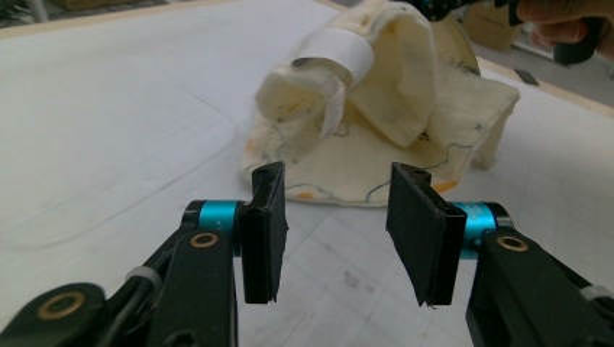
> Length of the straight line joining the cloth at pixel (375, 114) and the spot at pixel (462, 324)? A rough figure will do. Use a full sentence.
Taking depth into account, the cloth at pixel (375, 114) and the spot at pixel (462, 324) are 138 mm apart.
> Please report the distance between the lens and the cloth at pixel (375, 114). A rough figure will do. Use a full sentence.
The depth of the cloth at pixel (375, 114) is 223 mm.
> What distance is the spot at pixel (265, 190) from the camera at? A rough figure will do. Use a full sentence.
The distance between the lens and the spot at pixel (265, 190) is 85 mm.
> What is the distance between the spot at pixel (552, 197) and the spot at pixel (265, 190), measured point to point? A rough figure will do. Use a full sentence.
Taking depth into account, the spot at pixel (552, 197) and the spot at pixel (265, 190) are 243 mm apart.
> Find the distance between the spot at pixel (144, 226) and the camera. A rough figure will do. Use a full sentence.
The spot at pixel (144, 226) sits 158 mm from the camera.
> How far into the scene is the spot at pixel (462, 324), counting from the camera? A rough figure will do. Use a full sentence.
Along the camera's viewing axis, the spot at pixel (462, 324) is 148 mm out.
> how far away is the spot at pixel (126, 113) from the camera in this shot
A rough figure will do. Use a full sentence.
The scene depth at the spot at pixel (126, 113) is 220 mm.
